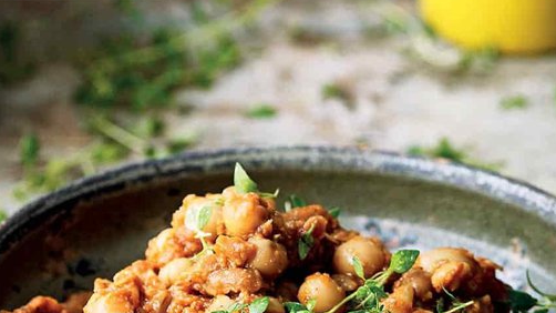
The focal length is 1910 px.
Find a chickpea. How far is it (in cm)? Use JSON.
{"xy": [233, 281], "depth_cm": 46.4}
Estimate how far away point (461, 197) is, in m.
0.53
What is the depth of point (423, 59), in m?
0.85
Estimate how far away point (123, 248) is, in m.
0.55
